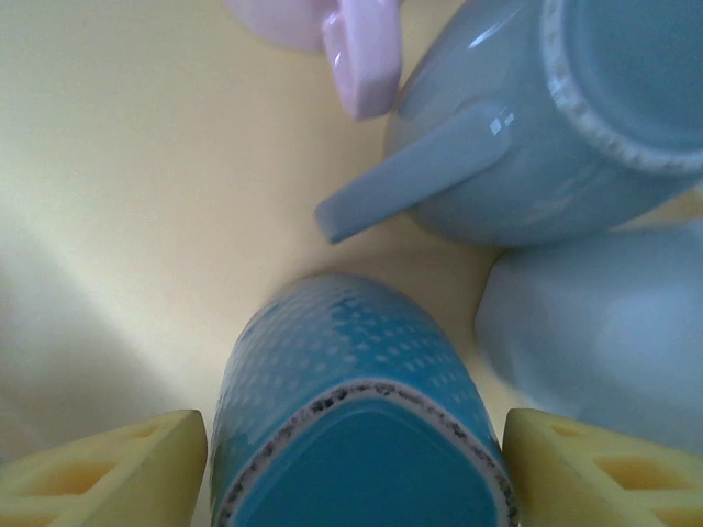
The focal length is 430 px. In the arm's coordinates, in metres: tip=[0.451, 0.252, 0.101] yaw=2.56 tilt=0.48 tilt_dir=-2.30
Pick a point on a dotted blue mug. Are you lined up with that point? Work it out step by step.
Dotted blue mug: pixel (352, 417)
Going straight down, the gripper lands at: (354, 431)
Gap right in the image ≈ -0.002 m
Gap up in the image ≈ 0.010 m
Image right, in the arm's axes = (cos(yaw), sin(yaw)) = (cos(2.56), sin(2.56)) = (-0.836, 0.549)
Image up, in the arm's axes = (-sin(yaw), cos(yaw)) = (-0.549, -0.836)
Move = gap right · image right + gap up · image up = -0.002 · (-0.836, 0.549) + 0.010 · (-0.549, -0.836) = (-0.004, -0.009) m
New position = tip + move = (0.451, 0.252) + (-0.004, -0.009) = (0.447, 0.243) m
Distance to move = √((-0.004)² + (-0.009)²) = 0.010 m
Lined up (within 0.02 m)? 0.010 < 0.02, so yes
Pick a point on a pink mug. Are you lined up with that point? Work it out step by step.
Pink mug: pixel (357, 45)
Going straight down, the gripper lands at: (354, 431)
Gap right in the image ≈ 0.003 m
Gap up in the image ≈ 0.097 m
Image right, in the arm's axes = (cos(yaw), sin(yaw)) = (cos(2.56), sin(2.56)) = (-0.836, 0.549)
Image up, in the arm's axes = (-sin(yaw), cos(yaw)) = (-0.549, -0.836)
Move = gap right · image right + gap up · image up = 0.003 · (-0.836, 0.549) + 0.097 · (-0.549, -0.836) = (-0.056, -0.079) m
New position = tip + move = (0.451, 0.252) + (-0.056, -0.079) = (0.395, 0.173) m
Distance to move = √((-0.056)² + (-0.079)²) = 0.097 m
Lined up (within 0.02 m)? 0.097 ≥ 0.02, so no
